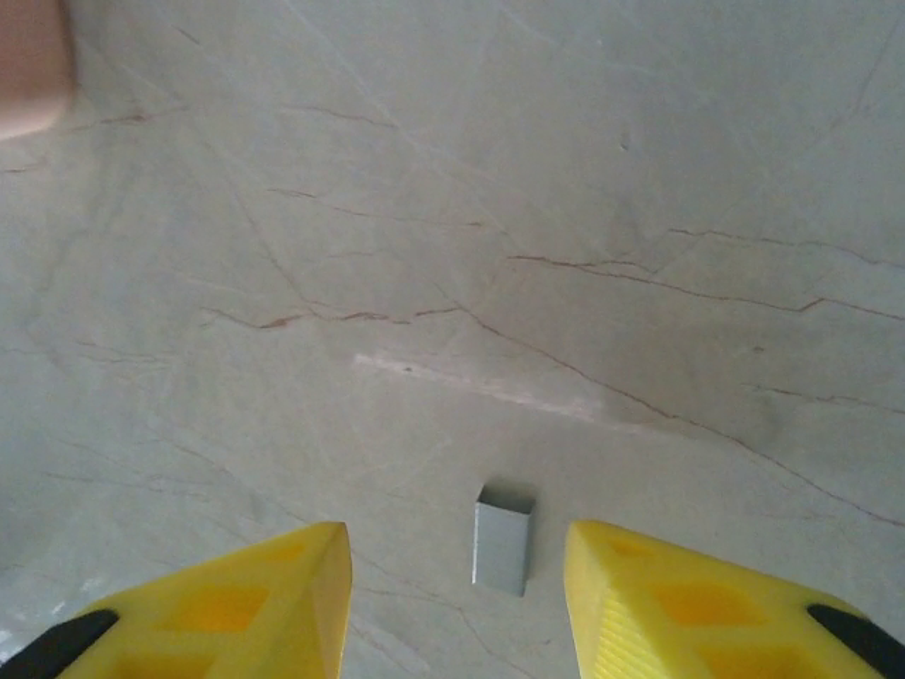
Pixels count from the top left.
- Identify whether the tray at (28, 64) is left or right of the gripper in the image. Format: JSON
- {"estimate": "left"}
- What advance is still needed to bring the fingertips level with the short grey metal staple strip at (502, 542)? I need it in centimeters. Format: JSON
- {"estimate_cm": 3.0}
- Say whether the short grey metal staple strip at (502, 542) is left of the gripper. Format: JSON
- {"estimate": false}
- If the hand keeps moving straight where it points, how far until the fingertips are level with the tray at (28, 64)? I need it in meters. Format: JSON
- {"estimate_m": 0.056}
